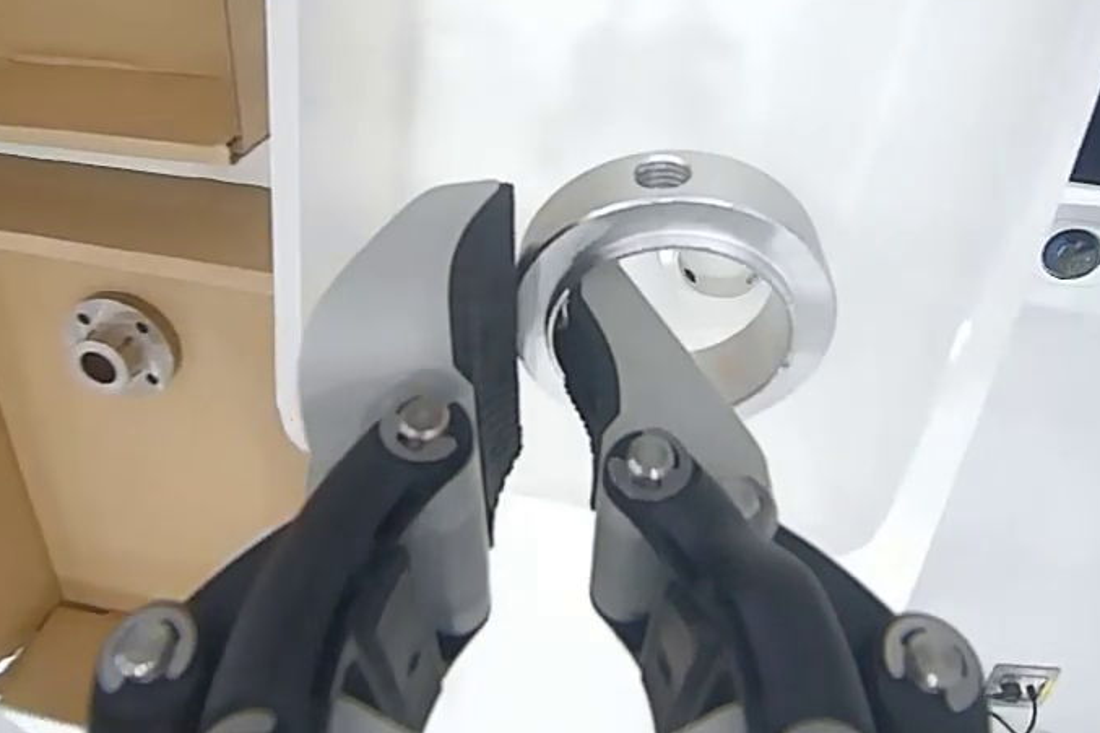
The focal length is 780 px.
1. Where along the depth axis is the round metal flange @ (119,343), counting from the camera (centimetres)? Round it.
36 centimetres
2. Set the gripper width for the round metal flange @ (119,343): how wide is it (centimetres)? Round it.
5 centimetres
